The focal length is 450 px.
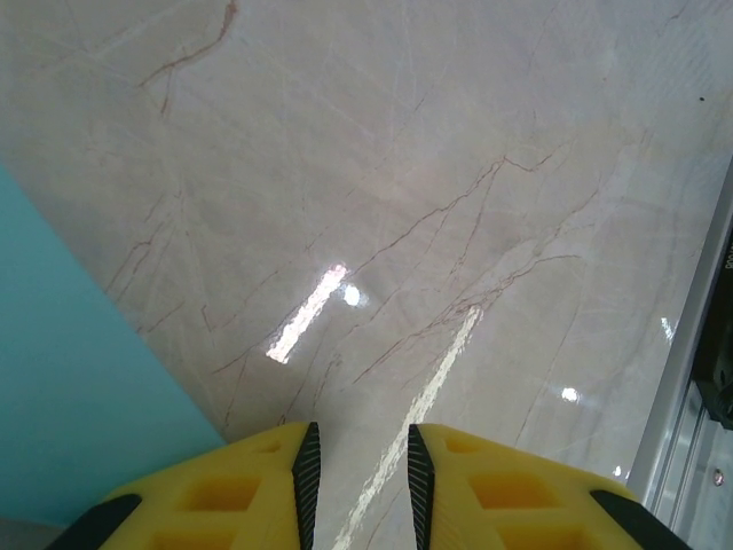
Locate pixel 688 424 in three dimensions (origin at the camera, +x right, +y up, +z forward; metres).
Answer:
(0.191, -0.086, 0.258)

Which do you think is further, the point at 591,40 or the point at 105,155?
the point at 591,40

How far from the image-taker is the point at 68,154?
0.228ft

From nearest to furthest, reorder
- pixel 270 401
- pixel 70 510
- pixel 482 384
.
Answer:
pixel 70 510, pixel 270 401, pixel 482 384

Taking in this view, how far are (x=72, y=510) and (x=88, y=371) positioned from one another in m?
0.02

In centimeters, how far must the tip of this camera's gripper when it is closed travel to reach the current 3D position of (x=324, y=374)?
1.8

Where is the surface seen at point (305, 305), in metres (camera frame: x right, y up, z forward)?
(-0.012, -0.006, 0.097)

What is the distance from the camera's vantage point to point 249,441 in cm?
7.9

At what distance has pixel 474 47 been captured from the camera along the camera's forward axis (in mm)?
129

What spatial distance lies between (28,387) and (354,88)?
85mm

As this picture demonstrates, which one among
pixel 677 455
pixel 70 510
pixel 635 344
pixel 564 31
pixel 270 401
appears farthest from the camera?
pixel 677 455

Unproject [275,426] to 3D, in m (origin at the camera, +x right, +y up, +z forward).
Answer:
(-0.018, -0.031, 0.093)

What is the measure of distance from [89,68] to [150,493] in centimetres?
6.6

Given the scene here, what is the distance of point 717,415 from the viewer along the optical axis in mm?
273

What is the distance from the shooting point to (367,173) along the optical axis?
4.17 inches

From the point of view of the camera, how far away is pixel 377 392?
110 mm

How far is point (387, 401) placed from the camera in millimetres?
112

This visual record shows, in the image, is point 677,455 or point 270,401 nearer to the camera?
point 270,401

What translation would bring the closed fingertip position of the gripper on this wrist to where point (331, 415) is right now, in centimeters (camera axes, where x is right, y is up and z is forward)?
(-0.7, 0.4, 0.9)

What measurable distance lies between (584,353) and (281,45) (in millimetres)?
155

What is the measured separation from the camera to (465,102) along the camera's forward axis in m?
0.13

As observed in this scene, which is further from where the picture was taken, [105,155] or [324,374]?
[324,374]

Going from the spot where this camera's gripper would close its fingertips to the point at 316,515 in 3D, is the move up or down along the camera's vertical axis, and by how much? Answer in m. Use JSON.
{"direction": "down", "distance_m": 0.018}

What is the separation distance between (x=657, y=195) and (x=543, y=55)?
112 millimetres

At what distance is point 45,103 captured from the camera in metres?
0.07

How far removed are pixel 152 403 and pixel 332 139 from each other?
64mm

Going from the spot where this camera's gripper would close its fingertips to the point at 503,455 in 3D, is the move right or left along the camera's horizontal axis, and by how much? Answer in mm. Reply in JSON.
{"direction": "right", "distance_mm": 23}
